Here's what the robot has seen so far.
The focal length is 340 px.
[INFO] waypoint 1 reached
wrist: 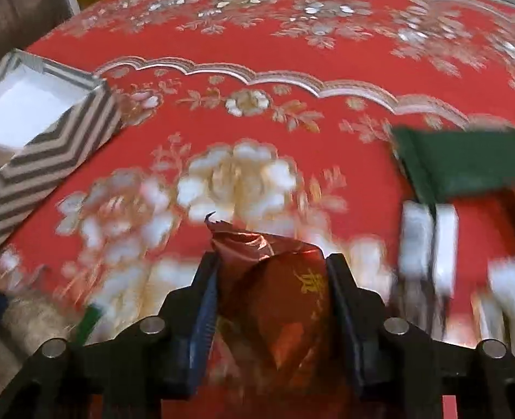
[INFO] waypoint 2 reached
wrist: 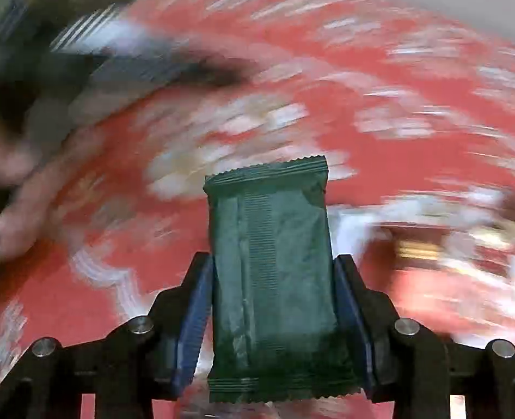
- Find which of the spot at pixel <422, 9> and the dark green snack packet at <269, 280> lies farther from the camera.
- the spot at pixel <422, 9>
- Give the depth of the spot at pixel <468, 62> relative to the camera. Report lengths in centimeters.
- around 32.1 cm
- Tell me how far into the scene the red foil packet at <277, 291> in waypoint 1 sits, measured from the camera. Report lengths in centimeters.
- around 10.1 cm
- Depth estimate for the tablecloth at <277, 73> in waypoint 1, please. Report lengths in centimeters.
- around 22.1 cm
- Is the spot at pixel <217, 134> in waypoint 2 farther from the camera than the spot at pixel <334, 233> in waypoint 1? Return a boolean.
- true
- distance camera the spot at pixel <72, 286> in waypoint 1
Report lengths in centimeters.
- around 14.1 cm
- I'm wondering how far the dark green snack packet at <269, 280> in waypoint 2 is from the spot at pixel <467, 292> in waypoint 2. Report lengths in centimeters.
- around 12.2 cm
